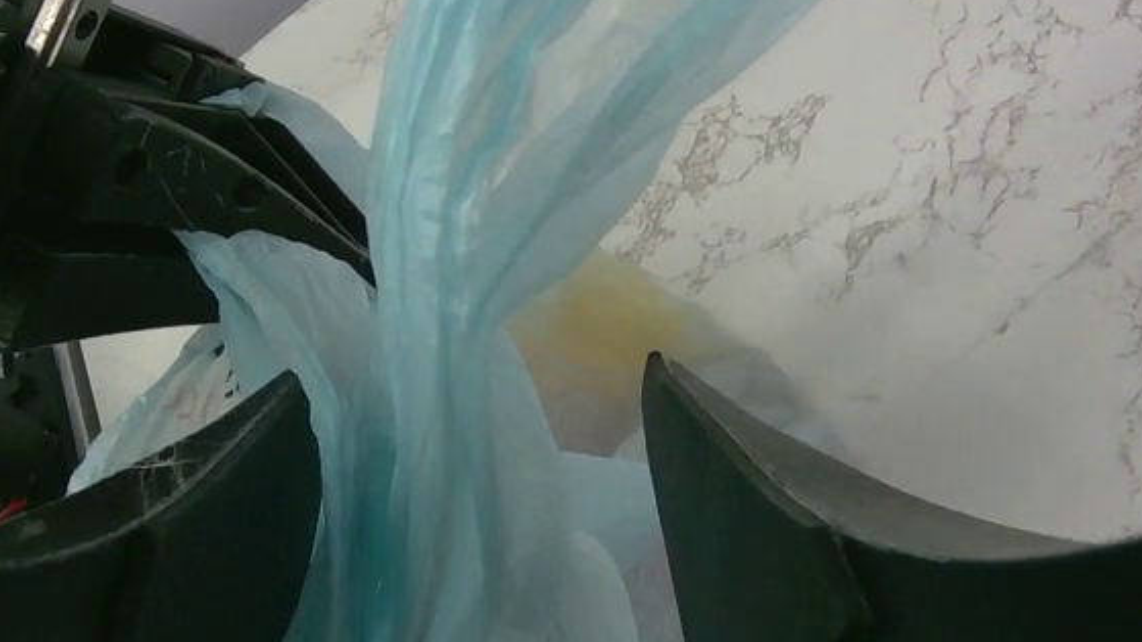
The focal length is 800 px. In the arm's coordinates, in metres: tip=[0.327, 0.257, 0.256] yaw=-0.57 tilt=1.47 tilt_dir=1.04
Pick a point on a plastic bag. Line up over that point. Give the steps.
Plastic bag: pixel (466, 526)
Going straight down, the gripper lands at: (708, 617)
Error right in the image ~ -0.006 m
Error up in the image ~ -0.026 m, ignoring height (the point only appears above the landing spot because of the viewpoint)
Image right, in the arm's axes = (cos(yaw), sin(yaw)) = (cos(-0.57), sin(-0.57)) = (0.842, -0.540)
Image up, in the arm's axes = (-sin(yaw), cos(yaw)) = (0.540, 0.842)
Move = error right * image right + error up * image up = -0.006 * (0.842, -0.540) + (-0.026) * (0.540, 0.842) = (-0.019, -0.019) m
New position = tip + move = (0.327, 0.257) + (-0.019, -0.019) = (0.308, 0.238) m
Length of the move = sqrt((-0.019)**2 + (-0.019)**2) = 0.027 m
Lined up already (within 0.02 m)? 0.027 >= 0.02, so no
